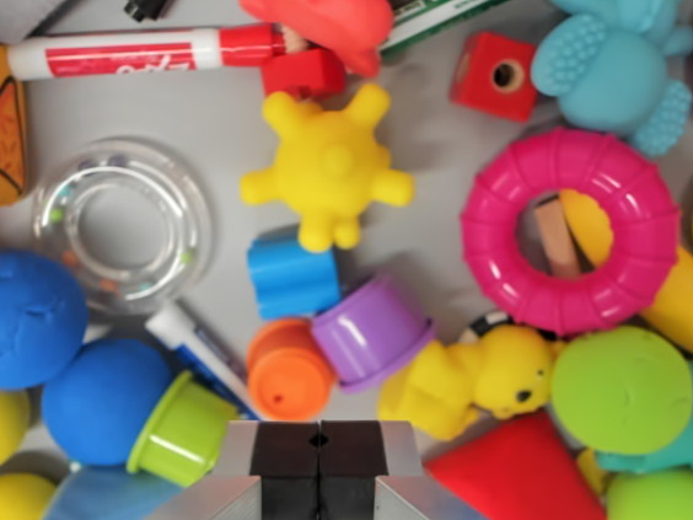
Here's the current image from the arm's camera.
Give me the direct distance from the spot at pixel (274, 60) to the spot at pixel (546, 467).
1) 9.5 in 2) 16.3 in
1)
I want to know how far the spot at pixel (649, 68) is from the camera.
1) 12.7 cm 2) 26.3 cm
2)
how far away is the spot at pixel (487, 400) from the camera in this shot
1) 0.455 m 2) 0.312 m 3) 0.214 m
2)
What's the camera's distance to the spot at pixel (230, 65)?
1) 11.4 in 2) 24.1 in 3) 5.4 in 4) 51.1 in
1)
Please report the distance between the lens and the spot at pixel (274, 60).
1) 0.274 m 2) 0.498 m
1)
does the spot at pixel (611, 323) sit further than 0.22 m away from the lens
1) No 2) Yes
2)
